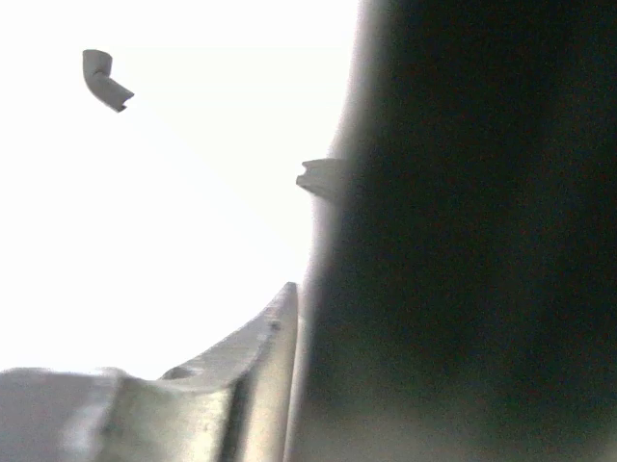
how far away is the spot at x=239, y=420 from the spot at x=244, y=340
[cm] Roughly is fine.
Answer:
3 centimetres
how far away is the spot at x=263, y=340 from the spot at x=283, y=365
[cm] Roughly is fine.
Answer:
2 centimetres
how far away is the spot at x=271, y=342 from the spot at x=239, y=406
[cm] Roughly is fine.
Answer:
3 centimetres
In this picture, how far from the camera is the spot at x=246, y=431? [cm] Roughly is fine.
Answer:
7 centimetres
The spot at x=244, y=340 is it farther from camera than the spot at x=239, y=420? (Y/N)
Answer:
Y
Which one is deeper in the image, the spot at x=239, y=406 or the spot at x=283, y=365?
Answer:
The spot at x=283, y=365
How much distance separates the camera from the spot at x=271, y=342? [cm] Roughly is fine.
Answer:
9 centimetres
How far away does the spot at x=263, y=340 sit from the point where this was shot? [cm] Roughly is fine.
Answer:
9 centimetres
